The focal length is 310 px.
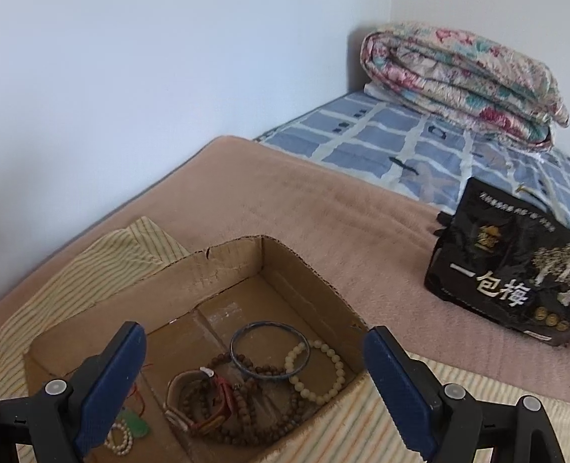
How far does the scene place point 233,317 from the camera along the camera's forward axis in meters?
0.291

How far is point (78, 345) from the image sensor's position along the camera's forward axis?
0.219m

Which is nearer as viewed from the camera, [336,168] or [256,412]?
[256,412]

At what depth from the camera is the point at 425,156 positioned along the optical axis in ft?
2.077

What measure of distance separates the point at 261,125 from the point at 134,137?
0.338 metres

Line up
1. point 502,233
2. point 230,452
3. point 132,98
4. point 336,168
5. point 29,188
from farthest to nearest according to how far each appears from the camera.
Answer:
point 336,168 → point 132,98 → point 29,188 → point 502,233 → point 230,452

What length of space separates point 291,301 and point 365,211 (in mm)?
207

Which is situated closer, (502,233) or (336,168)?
(502,233)

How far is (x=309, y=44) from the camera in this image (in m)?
0.705

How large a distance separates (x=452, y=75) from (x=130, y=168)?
0.960 meters

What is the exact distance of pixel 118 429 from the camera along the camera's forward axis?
193mm

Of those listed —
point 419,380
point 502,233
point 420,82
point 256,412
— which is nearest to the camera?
point 419,380

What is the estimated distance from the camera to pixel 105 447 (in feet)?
0.584

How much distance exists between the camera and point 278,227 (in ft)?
1.354

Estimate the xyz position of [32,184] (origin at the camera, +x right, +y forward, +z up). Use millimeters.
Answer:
(-321, 294, 64)

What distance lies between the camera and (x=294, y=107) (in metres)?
0.774

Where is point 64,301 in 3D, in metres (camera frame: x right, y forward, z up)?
(-0.255, 0.284, -0.081)

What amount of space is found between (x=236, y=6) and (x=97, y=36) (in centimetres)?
28.5

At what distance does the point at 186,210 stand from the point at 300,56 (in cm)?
53.3

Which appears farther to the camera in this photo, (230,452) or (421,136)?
(421,136)

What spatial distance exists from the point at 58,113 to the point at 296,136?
0.498m

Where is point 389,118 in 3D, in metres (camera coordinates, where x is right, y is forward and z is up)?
(0.317, 0.835, 0.334)

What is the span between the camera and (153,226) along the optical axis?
386 mm
